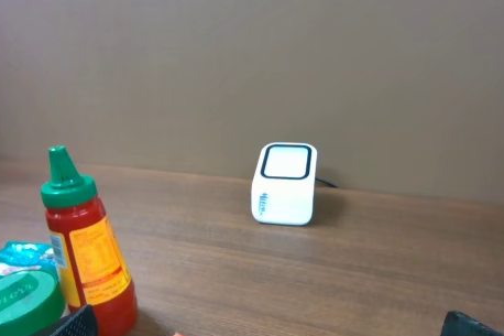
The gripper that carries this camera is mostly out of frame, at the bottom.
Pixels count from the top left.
What's the forward offset of the small green-capped jar from the fingertips along the tool axis? Tell me briefly.
Answer:
13.0 cm more.
Give the horizontal offset in the image from the fingertips to the small green-capped jar. Answer in a sentence.
Answer:
It comes to 18.6 cm to the left.
